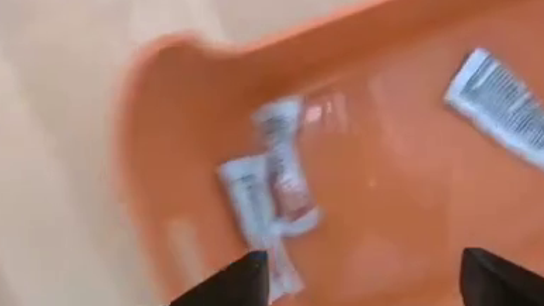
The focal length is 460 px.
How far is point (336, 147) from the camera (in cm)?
19.6
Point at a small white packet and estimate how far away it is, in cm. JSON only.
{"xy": [491, 96], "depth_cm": 19.2}
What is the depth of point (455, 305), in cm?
20.1
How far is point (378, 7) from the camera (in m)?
0.15
